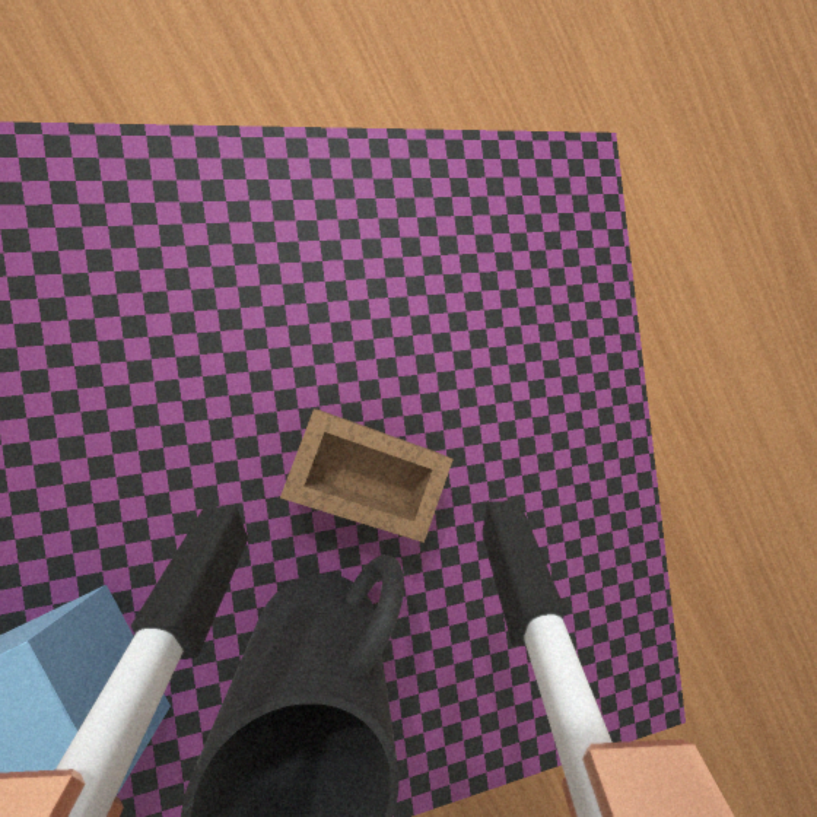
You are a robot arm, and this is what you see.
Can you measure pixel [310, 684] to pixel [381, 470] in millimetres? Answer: 104 millimeters.
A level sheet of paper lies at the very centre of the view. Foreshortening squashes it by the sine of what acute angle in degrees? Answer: 80 deg.
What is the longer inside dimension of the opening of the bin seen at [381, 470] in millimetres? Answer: 60 millimeters.
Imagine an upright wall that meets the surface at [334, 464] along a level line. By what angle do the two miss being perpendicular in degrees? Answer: 0 deg.
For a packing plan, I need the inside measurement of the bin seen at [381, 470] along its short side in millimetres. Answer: 29 millimeters.
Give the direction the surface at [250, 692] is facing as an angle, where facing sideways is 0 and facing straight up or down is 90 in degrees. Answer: 0 deg.
